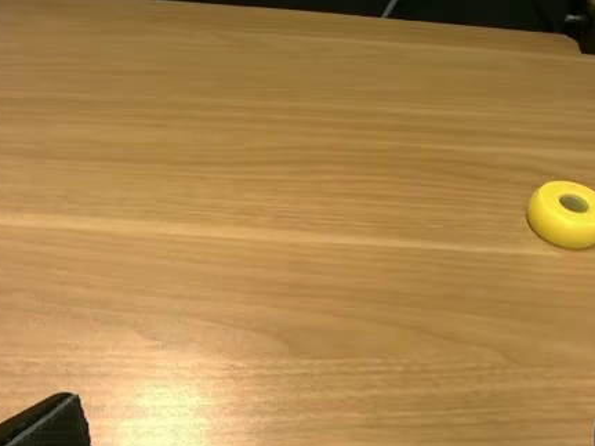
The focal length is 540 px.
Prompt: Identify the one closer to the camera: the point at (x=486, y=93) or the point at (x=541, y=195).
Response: the point at (x=541, y=195)

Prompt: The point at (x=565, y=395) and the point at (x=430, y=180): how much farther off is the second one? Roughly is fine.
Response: 12 centimeters

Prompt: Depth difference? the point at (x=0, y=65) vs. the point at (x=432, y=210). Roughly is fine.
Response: 12 centimeters

